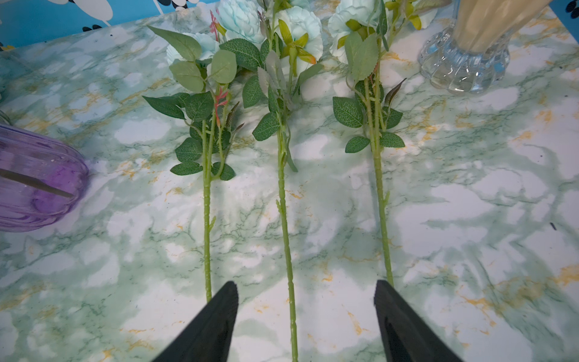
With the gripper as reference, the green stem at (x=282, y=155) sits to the left.
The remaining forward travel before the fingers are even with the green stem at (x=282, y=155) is 13.0cm.
